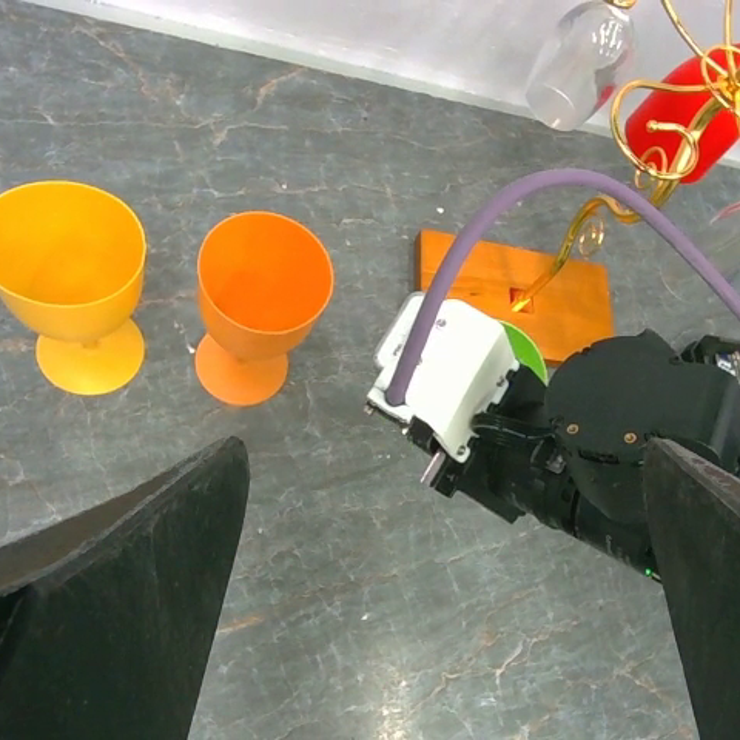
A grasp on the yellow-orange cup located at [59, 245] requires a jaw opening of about 8.1 centimetres.
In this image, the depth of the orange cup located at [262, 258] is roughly 45.5 centimetres.
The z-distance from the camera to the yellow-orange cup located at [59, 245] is 41.7 centimetres.
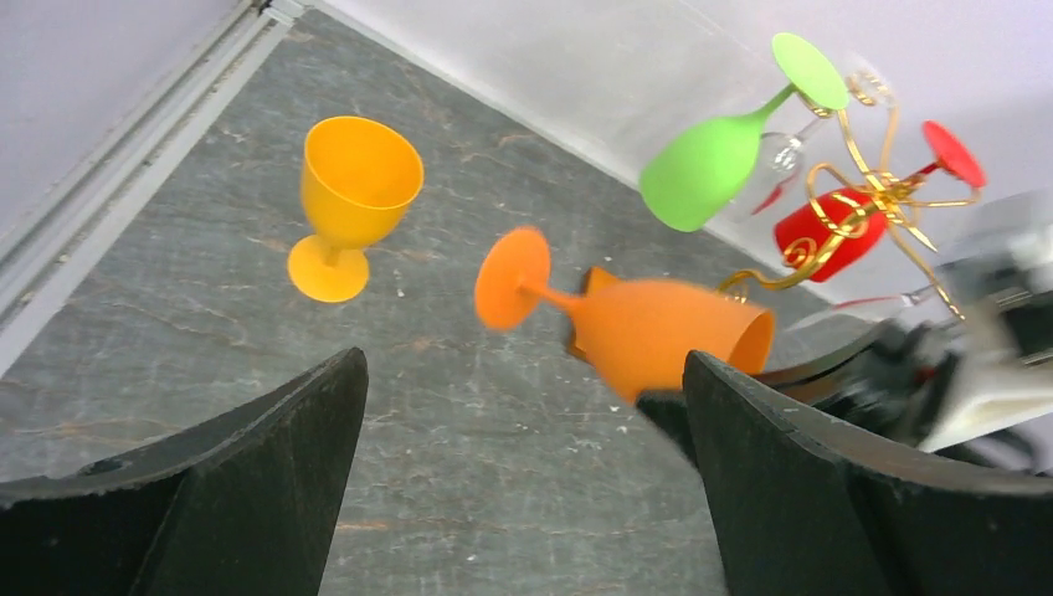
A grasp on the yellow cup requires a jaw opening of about 7.3 centimetres.
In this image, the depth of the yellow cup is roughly 43.8 centimetres.
